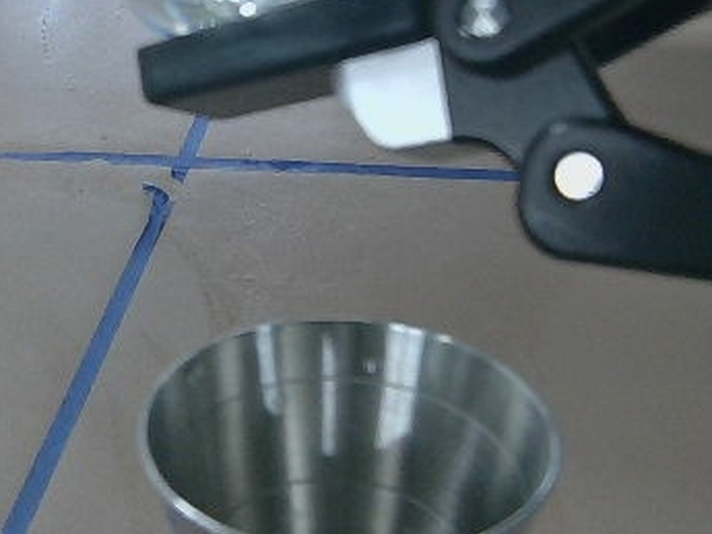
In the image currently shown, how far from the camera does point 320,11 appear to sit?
112 millimetres

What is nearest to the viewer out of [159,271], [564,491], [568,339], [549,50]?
[549,50]

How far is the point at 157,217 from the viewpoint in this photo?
0.51 m

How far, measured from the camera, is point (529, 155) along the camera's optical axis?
4.10 inches

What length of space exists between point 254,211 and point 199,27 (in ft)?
1.31

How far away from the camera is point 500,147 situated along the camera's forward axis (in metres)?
0.11

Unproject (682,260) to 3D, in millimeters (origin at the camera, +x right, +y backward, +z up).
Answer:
(32, -100, 1)

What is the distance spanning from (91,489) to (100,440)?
0.082 ft

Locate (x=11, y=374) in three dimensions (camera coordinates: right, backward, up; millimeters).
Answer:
(-156, -426, -49)

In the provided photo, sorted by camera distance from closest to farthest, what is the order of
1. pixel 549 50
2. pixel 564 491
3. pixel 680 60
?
pixel 549 50
pixel 564 491
pixel 680 60

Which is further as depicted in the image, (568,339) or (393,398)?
(568,339)

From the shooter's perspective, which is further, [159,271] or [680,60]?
[680,60]

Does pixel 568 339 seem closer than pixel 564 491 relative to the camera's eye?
No

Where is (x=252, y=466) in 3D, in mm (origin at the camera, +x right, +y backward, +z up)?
(-20, -188, -39)

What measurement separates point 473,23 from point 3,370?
1.228 ft

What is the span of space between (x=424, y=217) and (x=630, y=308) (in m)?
0.11

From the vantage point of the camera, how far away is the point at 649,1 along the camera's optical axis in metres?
0.11

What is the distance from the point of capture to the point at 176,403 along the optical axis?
0.563ft

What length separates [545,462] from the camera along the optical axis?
0.17 m

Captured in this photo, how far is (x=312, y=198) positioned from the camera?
52.5 centimetres

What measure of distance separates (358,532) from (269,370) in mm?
39

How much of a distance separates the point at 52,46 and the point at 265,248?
29.4 cm

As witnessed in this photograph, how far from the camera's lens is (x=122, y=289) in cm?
46.9
